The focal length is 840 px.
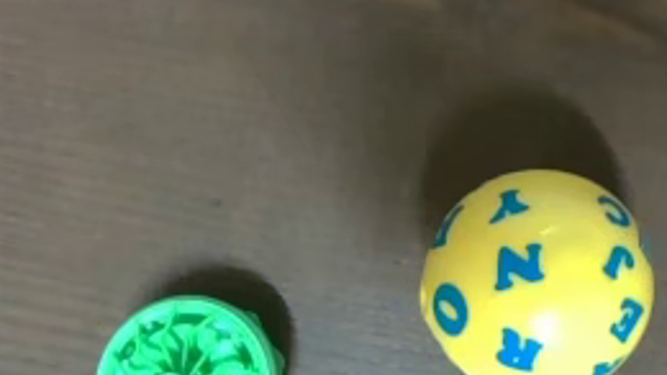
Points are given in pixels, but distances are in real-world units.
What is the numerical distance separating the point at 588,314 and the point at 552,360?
0.015 metres

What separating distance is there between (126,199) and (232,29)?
0.066m

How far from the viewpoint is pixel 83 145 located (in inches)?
11.68

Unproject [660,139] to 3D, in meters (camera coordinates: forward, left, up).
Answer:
(0.267, -0.110, 0.016)

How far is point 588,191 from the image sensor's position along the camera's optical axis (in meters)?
0.219

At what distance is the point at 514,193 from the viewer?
22.0cm

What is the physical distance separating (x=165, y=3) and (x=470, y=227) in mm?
140

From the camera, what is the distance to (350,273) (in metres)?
0.278

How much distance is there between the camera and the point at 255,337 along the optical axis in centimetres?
25.8

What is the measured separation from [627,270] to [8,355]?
198 millimetres

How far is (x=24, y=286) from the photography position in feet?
0.961

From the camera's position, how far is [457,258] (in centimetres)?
22.0

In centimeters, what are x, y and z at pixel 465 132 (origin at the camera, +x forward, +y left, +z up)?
(27.8, -4.5, 1.8)

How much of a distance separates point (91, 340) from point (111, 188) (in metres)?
0.049

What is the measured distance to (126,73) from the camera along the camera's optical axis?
0.298 metres

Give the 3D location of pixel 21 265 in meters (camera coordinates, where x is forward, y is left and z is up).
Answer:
(0.294, 0.097, -0.026)

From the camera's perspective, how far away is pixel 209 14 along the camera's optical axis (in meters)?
0.297
